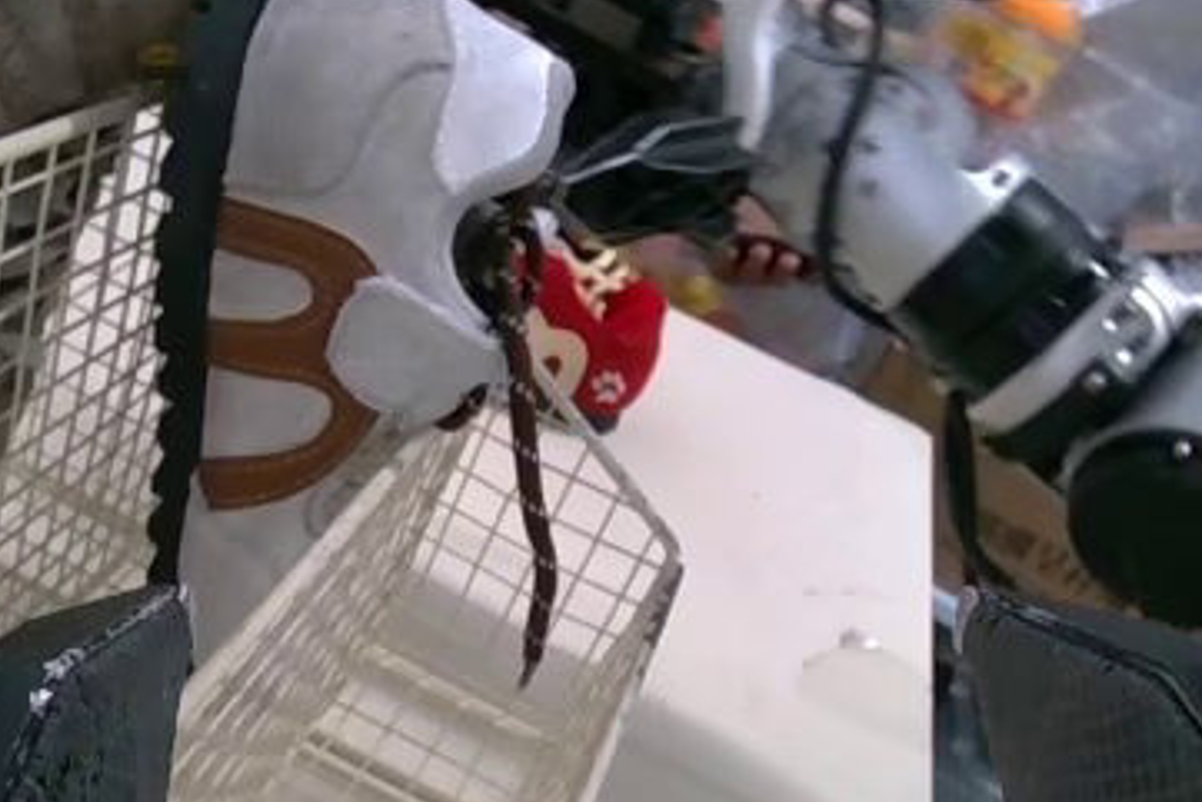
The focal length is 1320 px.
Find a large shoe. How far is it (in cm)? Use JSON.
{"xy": [357, 108], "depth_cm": 22.0}
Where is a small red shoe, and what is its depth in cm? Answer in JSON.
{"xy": [601, 311], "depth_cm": 59.8}
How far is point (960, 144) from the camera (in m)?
0.380
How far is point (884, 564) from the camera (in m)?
0.623
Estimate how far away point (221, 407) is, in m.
0.251
